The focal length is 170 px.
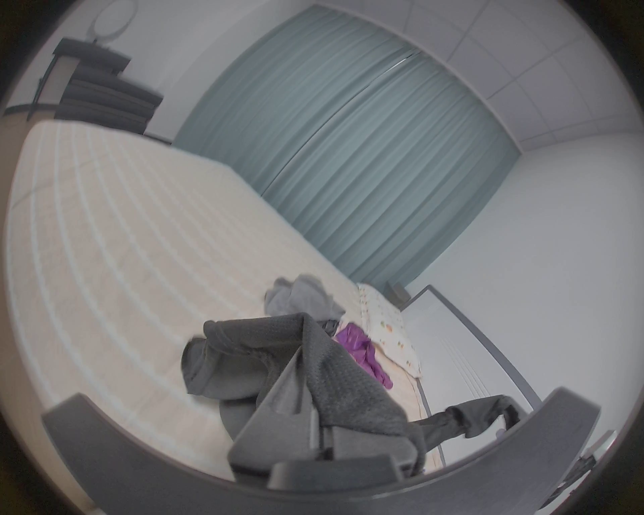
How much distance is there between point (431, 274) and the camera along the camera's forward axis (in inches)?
56.98

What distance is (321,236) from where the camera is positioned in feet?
5.436

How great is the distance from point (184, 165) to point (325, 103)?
1.412 metres

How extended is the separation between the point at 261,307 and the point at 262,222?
2.014 ft

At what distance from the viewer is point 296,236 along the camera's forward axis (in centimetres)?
125.2

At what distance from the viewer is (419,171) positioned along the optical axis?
139.2cm

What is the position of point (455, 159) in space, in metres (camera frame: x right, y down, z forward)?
(1.326, -0.966, 1.300)

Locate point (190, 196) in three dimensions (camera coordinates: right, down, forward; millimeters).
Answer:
(-522, -244, 570)

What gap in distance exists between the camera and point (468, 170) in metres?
1.303

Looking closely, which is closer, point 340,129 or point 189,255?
point 189,255

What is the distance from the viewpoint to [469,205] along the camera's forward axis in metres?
1.384

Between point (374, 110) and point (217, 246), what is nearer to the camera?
point (217, 246)

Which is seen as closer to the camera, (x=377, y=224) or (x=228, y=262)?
(x=228, y=262)

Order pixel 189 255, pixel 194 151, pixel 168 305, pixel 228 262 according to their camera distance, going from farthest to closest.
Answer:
1. pixel 194 151
2. pixel 228 262
3. pixel 189 255
4. pixel 168 305

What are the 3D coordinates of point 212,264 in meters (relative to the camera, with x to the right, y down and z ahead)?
(-0.302, 0.019, 0.437)

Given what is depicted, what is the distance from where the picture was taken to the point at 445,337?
2.761 feet

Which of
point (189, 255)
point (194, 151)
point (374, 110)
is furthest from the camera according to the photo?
point (194, 151)

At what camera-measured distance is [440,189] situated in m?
1.400

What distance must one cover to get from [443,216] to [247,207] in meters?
1.705

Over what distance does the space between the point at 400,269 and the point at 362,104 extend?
167.0cm

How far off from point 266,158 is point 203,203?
47.27 inches

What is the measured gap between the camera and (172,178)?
21.73 inches

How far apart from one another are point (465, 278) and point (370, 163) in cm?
124.7
